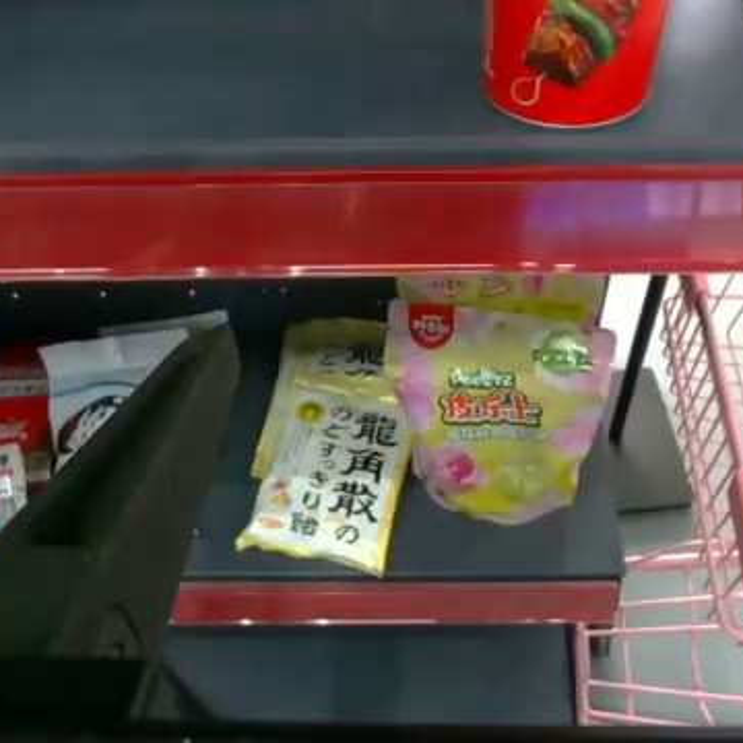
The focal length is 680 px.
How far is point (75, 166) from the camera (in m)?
0.250
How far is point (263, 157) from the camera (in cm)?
24.8
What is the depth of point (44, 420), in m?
0.640
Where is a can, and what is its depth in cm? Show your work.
Pixel: (570, 48)
Endpoints: (486, 63), (655, 63)
Apparent span = 655 - 486 = 169 px
True span: about 6.1 cm
Depth = focal length * true span / apparent span = 680 * 6.1 / 169 = 24.5 cm
